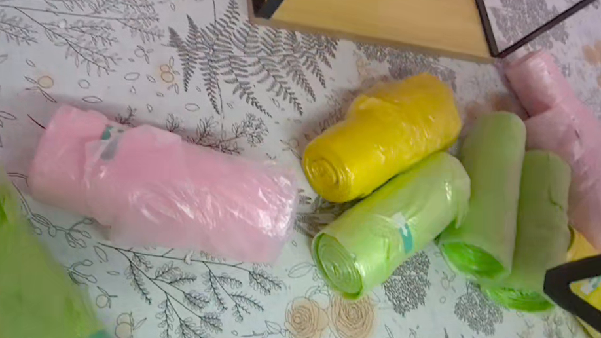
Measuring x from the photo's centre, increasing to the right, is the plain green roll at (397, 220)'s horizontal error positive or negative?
Positive.
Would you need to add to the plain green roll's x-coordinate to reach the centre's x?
No.
